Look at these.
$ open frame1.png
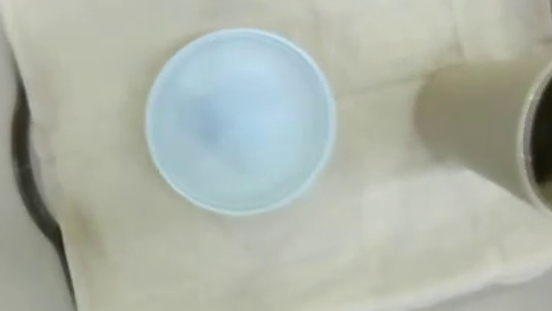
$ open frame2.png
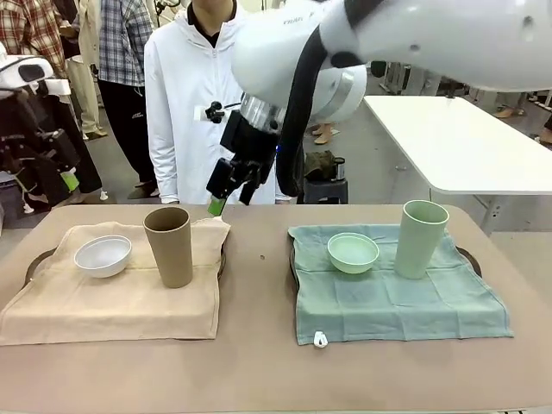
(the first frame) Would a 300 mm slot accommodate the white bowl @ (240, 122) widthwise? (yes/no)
Yes
